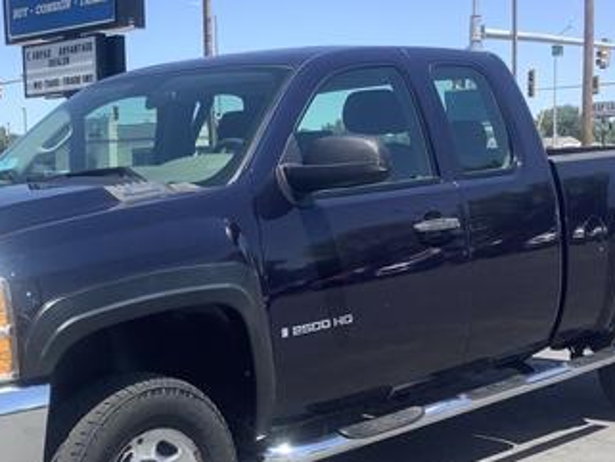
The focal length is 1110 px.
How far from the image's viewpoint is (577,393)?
769 centimetres

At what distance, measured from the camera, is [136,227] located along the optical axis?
3.90 metres

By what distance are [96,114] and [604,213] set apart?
279 cm

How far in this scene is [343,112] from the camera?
202 inches

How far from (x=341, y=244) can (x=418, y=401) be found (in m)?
1.10

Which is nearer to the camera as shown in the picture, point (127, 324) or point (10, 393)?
point (10, 393)

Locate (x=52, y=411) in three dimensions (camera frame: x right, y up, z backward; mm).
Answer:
(-876, -620, -3743)

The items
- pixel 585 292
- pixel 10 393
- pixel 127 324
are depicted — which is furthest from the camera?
pixel 585 292

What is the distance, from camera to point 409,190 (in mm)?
5085

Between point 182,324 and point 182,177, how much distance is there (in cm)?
65

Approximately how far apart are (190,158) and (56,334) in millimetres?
1394

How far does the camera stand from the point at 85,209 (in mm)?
3873

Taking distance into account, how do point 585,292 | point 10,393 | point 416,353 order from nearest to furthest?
point 10,393
point 416,353
point 585,292

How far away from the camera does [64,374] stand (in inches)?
157

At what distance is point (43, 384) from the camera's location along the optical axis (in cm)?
351

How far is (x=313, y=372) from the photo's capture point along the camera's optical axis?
14.9 ft

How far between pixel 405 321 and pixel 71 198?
1.69 metres

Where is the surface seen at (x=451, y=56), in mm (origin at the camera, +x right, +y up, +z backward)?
(717, 875, -5751)

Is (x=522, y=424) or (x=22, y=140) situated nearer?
(x=22, y=140)

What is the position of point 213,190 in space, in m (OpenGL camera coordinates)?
(-0.36, 0.16, -4.27)

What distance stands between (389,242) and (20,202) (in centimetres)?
169

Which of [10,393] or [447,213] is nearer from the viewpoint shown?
[10,393]

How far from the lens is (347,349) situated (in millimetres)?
4677
